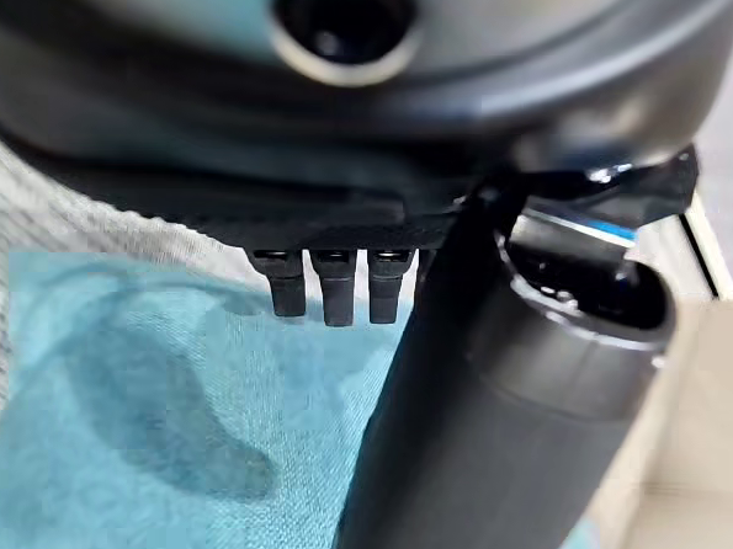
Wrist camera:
Question: Please determine whether the spot at [126, 57] is closer to the camera than the spot at [466, 537]. Reply YES or NO.
Answer: YES

Question: Please determine whether the spot at [593, 33] is closer to the camera than the spot at [472, 517]. Reply YES or NO.
Answer: YES

Question: Please determine whether the spot at [366, 449] is closer to the camera than the spot at [593, 121]. Reply YES or NO.
Answer: NO

Question: I want to know how far the spot at [366, 449] is from the spot at [466, 537].
Answer: 2.7 centimetres

Question: How much distance separates the camera from the spot at [187, 190]?
Answer: 6.6 centimetres

Question: Estimate how far the spot at [187, 190] lies from the spot at [126, 57] in the physical scene.
Answer: 2.1 centimetres

Question: From the spot at [472, 517], how far is the spot at [593, 33]?
Answer: 8.2 centimetres

